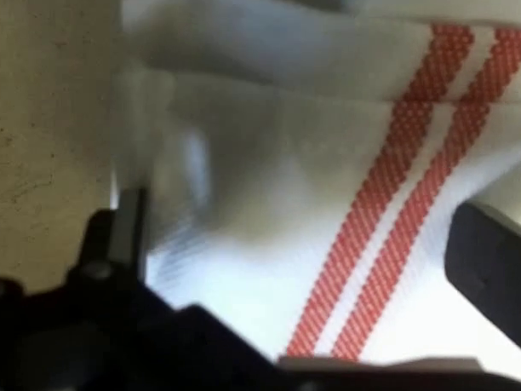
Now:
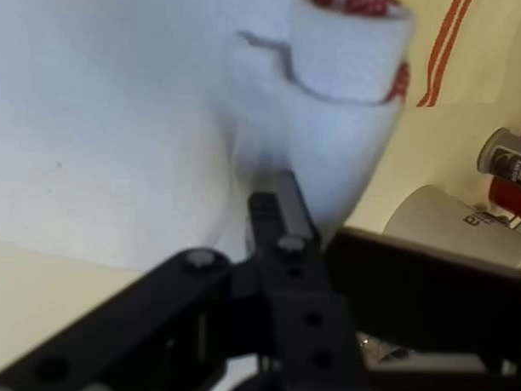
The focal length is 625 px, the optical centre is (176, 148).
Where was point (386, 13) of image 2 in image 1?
moved
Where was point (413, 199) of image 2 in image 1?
out of view
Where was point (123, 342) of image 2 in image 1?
on the gripper
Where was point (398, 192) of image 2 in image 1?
out of view
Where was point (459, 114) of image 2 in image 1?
out of view
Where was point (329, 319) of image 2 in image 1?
on the gripper
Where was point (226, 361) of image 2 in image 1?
on the gripper
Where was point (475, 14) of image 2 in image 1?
out of view
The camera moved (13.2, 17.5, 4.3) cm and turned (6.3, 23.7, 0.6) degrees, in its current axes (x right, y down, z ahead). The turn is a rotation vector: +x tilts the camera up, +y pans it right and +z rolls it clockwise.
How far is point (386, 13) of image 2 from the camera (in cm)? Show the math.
In image 1: it moved, so can't triangulate
Depth by eye ≈ 14.5 cm
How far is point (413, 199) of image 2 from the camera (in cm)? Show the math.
In image 1: out of view, so can't triangulate
Depth by eye ≈ 50.7 cm
